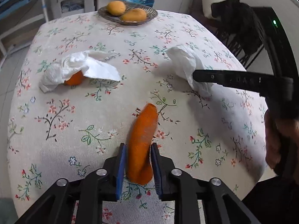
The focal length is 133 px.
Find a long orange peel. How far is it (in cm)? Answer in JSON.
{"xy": [143, 139], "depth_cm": 11.5}
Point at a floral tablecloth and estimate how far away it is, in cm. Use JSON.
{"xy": [95, 124], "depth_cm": 13.6}
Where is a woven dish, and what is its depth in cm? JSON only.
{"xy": [151, 13], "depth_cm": 26.8}
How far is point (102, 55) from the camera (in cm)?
17.7
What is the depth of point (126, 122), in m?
0.143
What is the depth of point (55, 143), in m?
0.119
